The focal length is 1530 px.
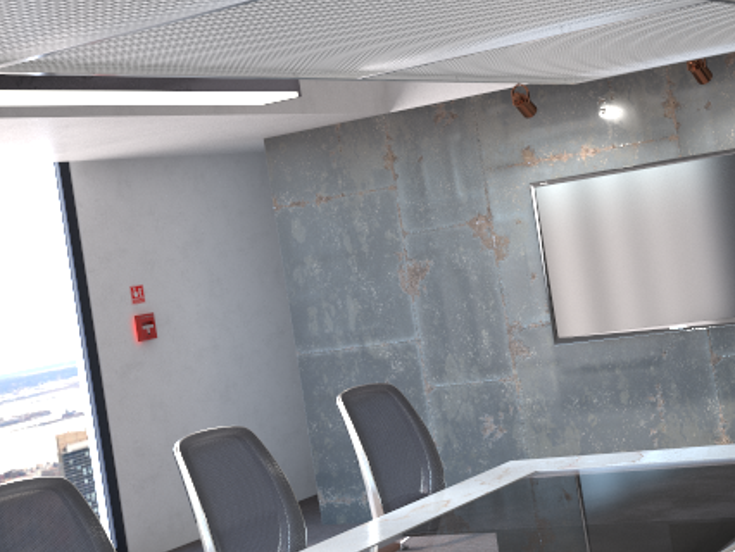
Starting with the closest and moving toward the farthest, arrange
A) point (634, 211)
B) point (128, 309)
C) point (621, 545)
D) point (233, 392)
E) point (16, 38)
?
1. point (16, 38)
2. point (621, 545)
3. point (634, 211)
4. point (128, 309)
5. point (233, 392)

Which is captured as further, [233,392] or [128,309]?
[233,392]

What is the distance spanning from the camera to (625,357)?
8.77m

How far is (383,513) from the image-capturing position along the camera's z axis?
6.07 metres

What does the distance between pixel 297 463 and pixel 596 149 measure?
382 cm

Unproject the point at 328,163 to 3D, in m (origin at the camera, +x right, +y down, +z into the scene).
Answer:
(-0.24, -0.72, 9.83)

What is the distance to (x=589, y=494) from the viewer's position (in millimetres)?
5339

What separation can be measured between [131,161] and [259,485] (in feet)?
16.9

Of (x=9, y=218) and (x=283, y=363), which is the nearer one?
(x=9, y=218)

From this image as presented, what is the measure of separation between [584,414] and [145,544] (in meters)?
3.00

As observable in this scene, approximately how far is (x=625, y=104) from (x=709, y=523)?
447 centimetres

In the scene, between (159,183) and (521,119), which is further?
(159,183)

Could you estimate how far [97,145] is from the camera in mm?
8966

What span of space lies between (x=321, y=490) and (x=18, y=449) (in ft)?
6.33

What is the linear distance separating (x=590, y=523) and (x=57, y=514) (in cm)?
166

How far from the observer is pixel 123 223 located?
33.6 feet

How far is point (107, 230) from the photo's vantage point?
10.1m

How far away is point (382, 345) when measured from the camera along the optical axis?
9.73 m

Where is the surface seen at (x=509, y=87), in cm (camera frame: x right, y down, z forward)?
(84, -112, 902)

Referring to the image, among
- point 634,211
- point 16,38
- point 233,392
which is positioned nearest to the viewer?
point 16,38

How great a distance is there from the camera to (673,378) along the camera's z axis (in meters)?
8.61

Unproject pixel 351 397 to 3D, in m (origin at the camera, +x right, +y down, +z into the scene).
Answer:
(-0.06, 0.49, 6.25)

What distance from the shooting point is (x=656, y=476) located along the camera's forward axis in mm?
5442
